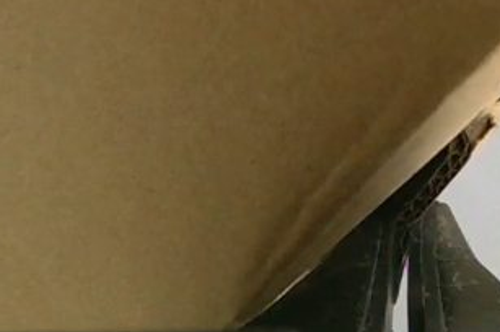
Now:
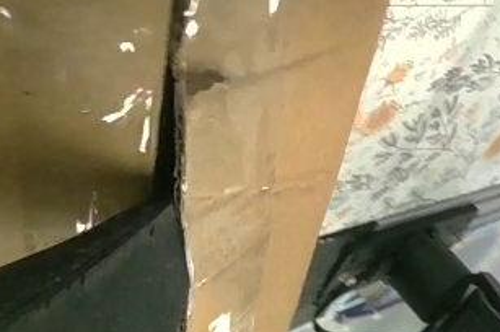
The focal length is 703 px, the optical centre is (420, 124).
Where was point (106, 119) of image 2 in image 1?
moved
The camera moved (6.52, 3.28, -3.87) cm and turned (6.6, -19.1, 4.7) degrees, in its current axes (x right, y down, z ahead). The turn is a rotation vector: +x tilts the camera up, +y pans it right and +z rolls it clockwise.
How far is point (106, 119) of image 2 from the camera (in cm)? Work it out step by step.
Same point in image 1: it moved, so can't triangulate
Estimated depth: about 11.5 cm
